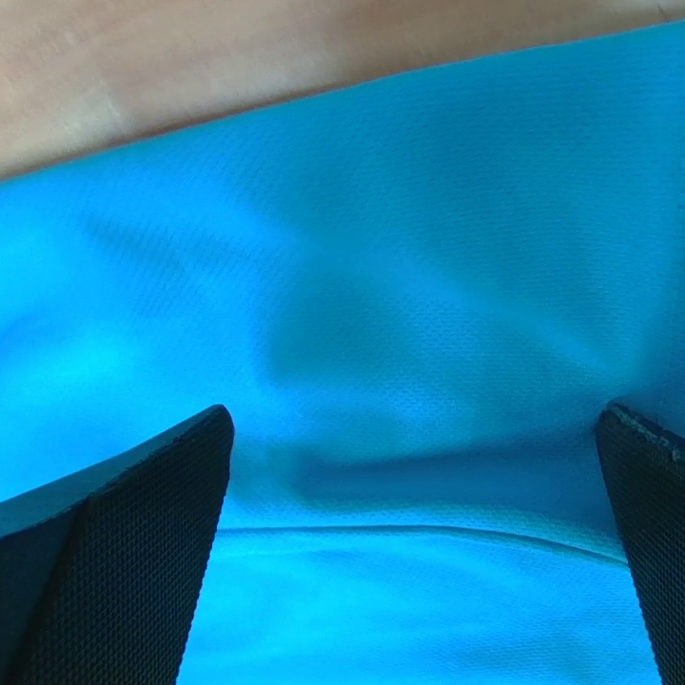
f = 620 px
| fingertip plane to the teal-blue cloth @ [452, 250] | 16 mm |
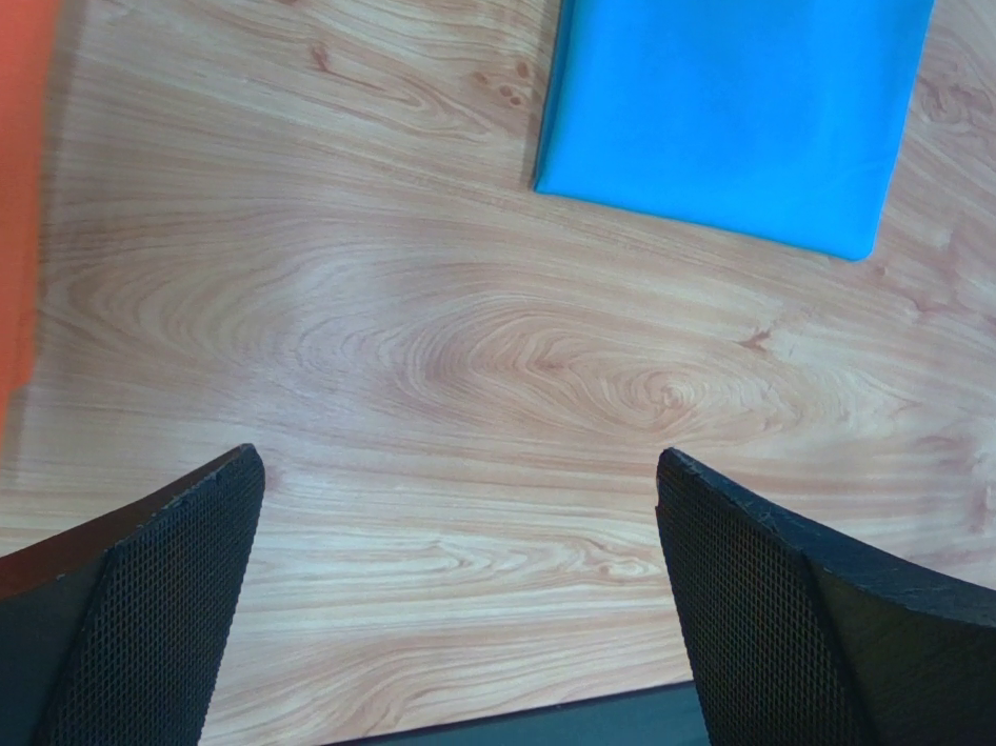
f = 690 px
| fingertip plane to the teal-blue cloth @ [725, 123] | 187 mm |
